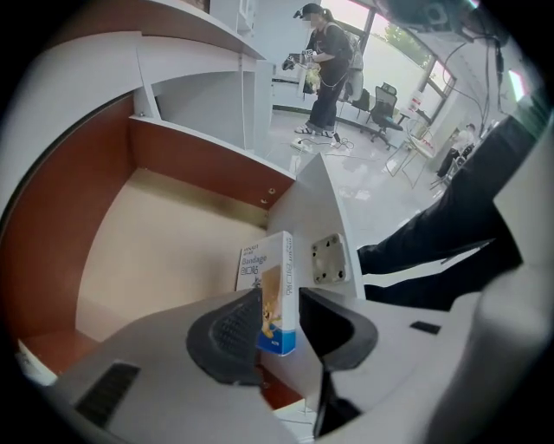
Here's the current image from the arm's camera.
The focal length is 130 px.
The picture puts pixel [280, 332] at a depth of 0.103 meters.
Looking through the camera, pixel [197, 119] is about 0.501 meters away.
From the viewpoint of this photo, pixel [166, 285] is 0.127 meters away.
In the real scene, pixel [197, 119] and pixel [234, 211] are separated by 0.666 meters, point to point.
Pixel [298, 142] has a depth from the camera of 1.235 meters.
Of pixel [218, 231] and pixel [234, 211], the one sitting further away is pixel [234, 211].
